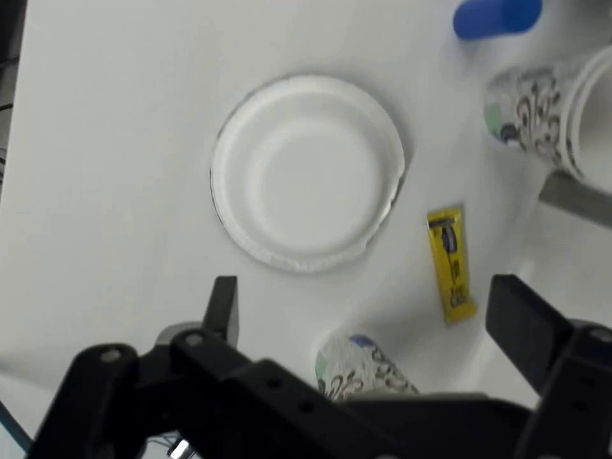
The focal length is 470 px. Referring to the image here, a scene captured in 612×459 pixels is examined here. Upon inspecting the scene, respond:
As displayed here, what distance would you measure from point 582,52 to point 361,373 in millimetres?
309

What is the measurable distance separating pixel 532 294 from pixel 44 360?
1.253 feet

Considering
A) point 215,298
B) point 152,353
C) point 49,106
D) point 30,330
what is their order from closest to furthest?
point 152,353 < point 215,298 < point 49,106 < point 30,330

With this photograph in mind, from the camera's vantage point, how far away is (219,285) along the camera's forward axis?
0.146 m

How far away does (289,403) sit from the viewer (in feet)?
0.282

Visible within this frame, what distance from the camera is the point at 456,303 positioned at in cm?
43.6

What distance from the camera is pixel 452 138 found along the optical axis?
0.390 meters

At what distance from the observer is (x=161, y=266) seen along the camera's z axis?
1.230 ft

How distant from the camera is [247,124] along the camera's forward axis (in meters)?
0.337

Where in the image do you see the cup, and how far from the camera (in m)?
(355, 367), 0.365 m

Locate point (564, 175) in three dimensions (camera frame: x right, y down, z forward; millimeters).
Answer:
(213, -45, 402)

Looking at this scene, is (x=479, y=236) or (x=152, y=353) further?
(x=479, y=236)

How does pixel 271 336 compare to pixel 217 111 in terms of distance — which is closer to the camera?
pixel 217 111

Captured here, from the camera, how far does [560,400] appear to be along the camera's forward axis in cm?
8.9

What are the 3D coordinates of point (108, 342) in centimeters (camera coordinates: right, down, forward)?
(-16.8, 9.5, 38.7)

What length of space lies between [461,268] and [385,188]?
0.117 meters

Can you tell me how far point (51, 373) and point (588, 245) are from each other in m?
0.485

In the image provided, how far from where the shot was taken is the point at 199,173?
0.358 meters
